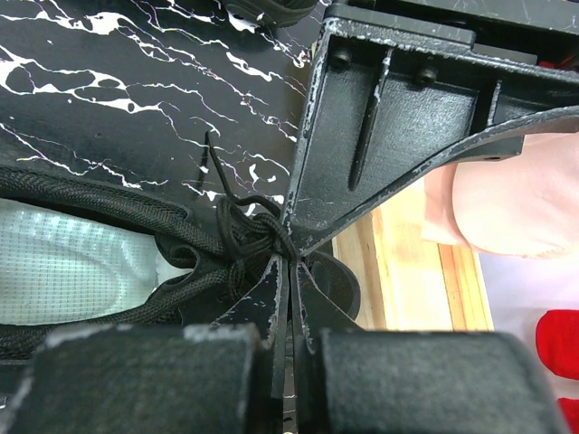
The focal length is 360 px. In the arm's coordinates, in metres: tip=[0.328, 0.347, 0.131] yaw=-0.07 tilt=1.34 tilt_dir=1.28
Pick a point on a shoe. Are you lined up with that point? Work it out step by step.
Shoe: at (274, 15)
Going straight down, the gripper lands at: (166, 299)
Offset right in the image ≈ 0.061 m
Offset up in the image ≈ 0.284 m
Image right, in the arm's axes = (cos(yaw), sin(yaw)) = (cos(-0.07), sin(-0.07)) = (0.998, -0.070)
Image up, in the arm's axes = (-sin(yaw), cos(yaw)) = (0.070, 0.998)
Move = offset right × image right + offset up × image up = 0.061 × (0.998, -0.070) + 0.284 × (0.070, 0.998) = (0.081, 0.279) m
Goal = tip + move = (0.328, 0.347) + (0.081, 0.279) = (0.409, 0.626) m
Distance to move = √(0.081² + 0.279²) = 0.291 m
Lined up (within 0.02 m)? 0.291 ≥ 0.02, so no
